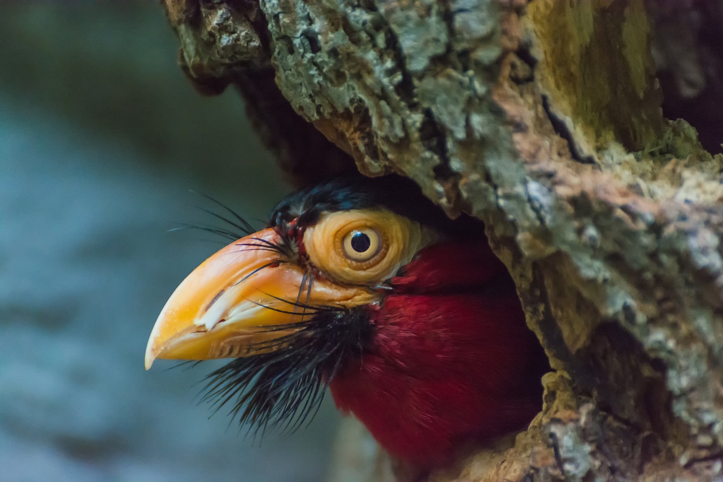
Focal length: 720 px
Question: What's the as-the-crow-flies distance from the bird at [362, 320] to the spot at [472, 99]? Round it. Don't use digits.
Answer: five centimetres

Question: please estimate depth for the spot at [461, 171]
Round it. Don't use digits.
Answer: eleven centimetres

Question: What's the distance to the bird at [362, 320] from the camera position? Round it. Don't use digits.
Answer: fourteen centimetres

